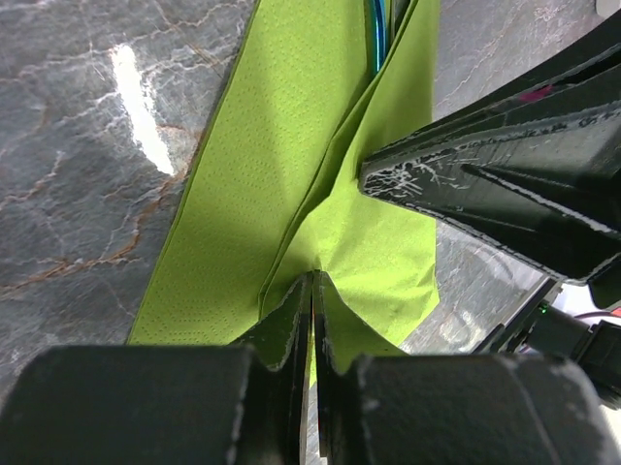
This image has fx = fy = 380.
Point <189, 126> is at a depth of 10 centimeters.
The camera's distance to point <276, 61> comes out to 10 centimeters.
Point <481, 203> is at a depth of 13 centimeters.
The depth gap between point <410, 138> and the farther point <473, 287> is 18 centimeters.
Point <0, 108> lies at roughly 7 centimeters from the camera.
From the viewpoint of this photo, point <179, 141> is 10 centimeters away.
The actual distance between point <276, 61> and point <0, 108> is close to 6 centimeters.
